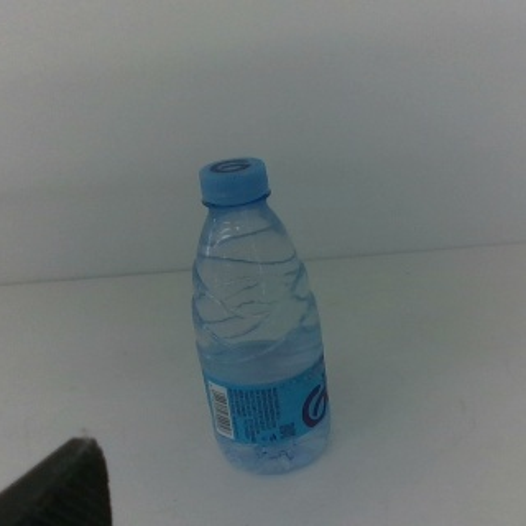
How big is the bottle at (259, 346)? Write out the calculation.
Real size ≈ 16.0 cm
Endpoints: (233, 160), (278, 473)
Apparent size = √((278 - 233)² + (473 - 160)²) = 316 px
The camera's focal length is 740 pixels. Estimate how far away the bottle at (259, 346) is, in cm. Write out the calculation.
Distance from the camera = focal length · real size / apparent size = 740 · 16.0 / 316 = 37.5 cm
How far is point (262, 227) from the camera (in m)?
0.352
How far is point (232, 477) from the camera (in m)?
0.397
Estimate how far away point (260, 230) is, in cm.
35.2
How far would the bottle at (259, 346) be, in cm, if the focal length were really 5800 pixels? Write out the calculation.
Distance from the camera = focal length · real size / apparent size = 5800 · 16.0 / 316 = 293.7 cm
